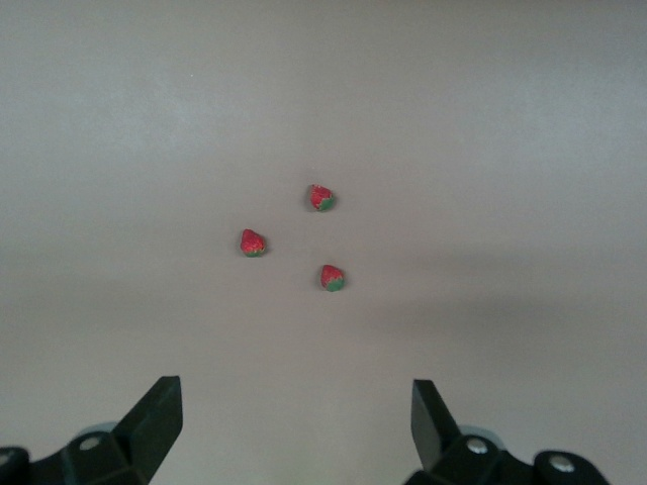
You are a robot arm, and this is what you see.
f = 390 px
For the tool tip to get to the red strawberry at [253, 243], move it 8.5cm left, 1.8cm up and 37.6cm forward.
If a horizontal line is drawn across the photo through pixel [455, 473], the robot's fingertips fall above it.
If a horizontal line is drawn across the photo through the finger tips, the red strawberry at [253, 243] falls above it.
